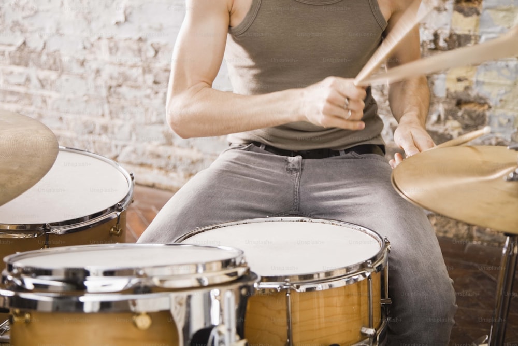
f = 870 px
**The wooden drumstick at column 464, row 138 less wide than 0.11 feet?**
yes

**What distance separates the drum hoop at column 311, row 277 from the camera? A rough figure will do. Don't use digits.**
four feet

**Which would need a longer box to fit in, the white drum head at column 119, row 256 or the drum lug at column 117, row 224?**
the white drum head

**How much distance lies between the wooden drumstick at column 464, row 138 and the white drum head at column 119, row 256, point to point? A rough figure will do. Don't use digits.**
two feet

**Sanity check: how long is the drum hoop at column 311, row 277 really? A rough figure will do. Don't use digits.**
one foot

**Determine whether the white drum head at column 119, row 256 or the wooden drumstick at column 464, row 138 is closer to the camera.**
the white drum head

